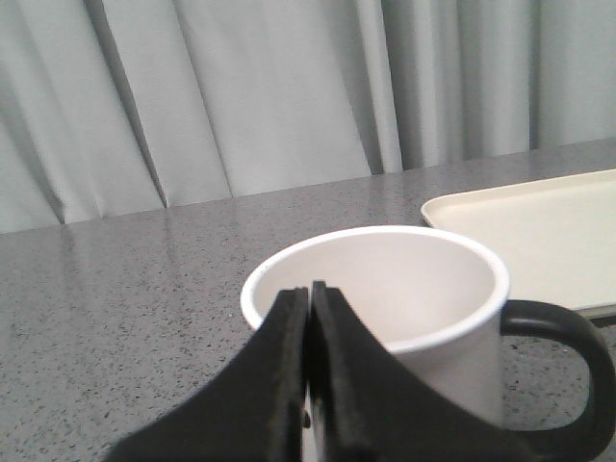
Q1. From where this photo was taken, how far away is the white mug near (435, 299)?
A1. 20 cm

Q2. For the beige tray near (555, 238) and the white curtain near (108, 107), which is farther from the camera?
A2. The white curtain

